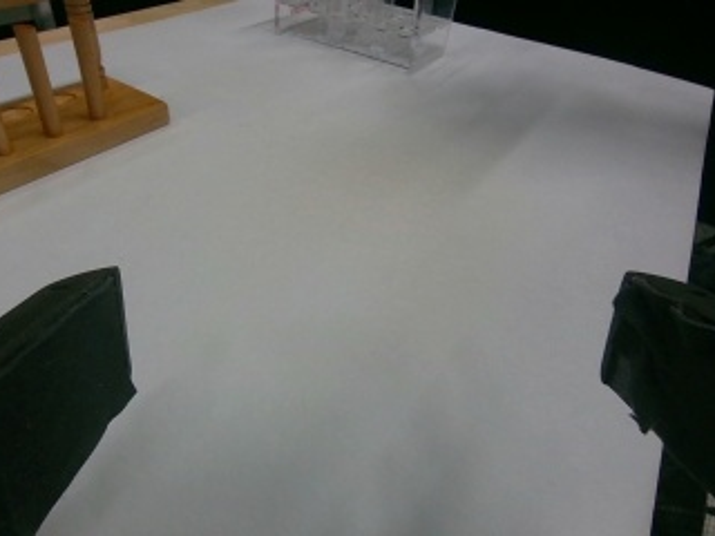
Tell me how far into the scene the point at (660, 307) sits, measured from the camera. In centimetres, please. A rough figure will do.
Roughly 8 cm from the viewpoint.
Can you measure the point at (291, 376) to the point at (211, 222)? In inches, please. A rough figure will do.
Close to 4 in.
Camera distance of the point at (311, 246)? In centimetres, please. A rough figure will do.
24 cm, roughly.
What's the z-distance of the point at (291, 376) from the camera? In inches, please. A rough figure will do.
About 7 in from the camera.
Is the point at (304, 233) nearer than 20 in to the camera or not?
Yes.
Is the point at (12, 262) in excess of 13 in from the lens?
No.
